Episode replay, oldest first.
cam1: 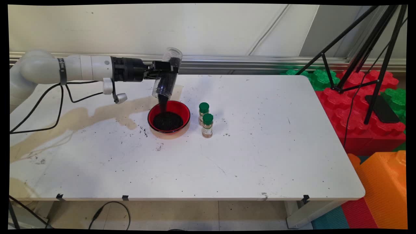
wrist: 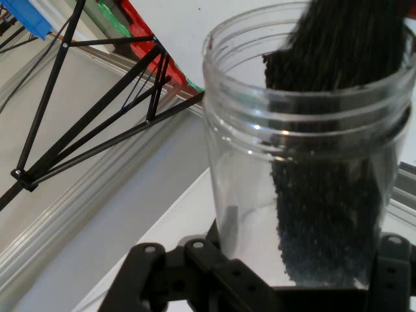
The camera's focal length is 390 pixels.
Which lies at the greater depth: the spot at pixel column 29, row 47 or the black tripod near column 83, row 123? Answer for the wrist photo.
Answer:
I'd go with the spot at pixel column 29, row 47.
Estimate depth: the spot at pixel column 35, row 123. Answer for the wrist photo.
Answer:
Somewhere near 87.5 centimetres.
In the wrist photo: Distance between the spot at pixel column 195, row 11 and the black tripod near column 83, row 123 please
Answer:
Just about 46.0 centimetres.
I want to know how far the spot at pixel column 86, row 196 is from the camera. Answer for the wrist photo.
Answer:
Around 112.1 centimetres.
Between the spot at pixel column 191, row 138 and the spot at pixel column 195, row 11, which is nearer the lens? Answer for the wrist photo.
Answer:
The spot at pixel column 195, row 11 is closer.
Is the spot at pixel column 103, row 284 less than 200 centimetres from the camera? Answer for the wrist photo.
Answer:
Yes.
